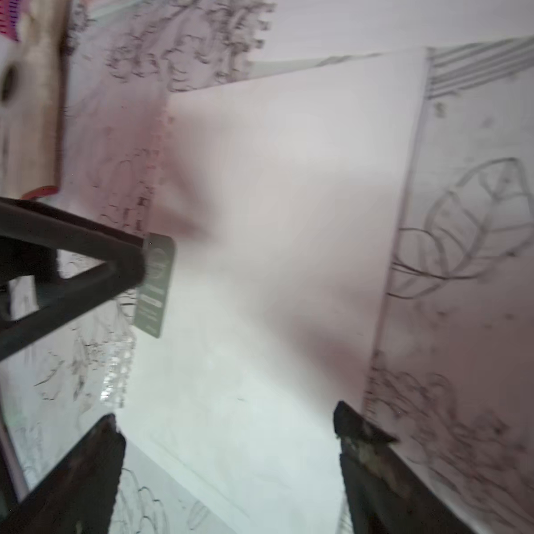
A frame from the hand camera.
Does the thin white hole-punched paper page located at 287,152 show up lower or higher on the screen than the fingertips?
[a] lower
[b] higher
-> [b]
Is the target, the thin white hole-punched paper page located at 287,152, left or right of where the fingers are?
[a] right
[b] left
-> [a]
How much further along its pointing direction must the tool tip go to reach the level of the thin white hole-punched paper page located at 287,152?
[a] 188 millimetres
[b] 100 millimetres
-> [b]
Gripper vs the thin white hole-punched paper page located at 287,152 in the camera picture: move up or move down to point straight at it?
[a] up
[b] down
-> [a]
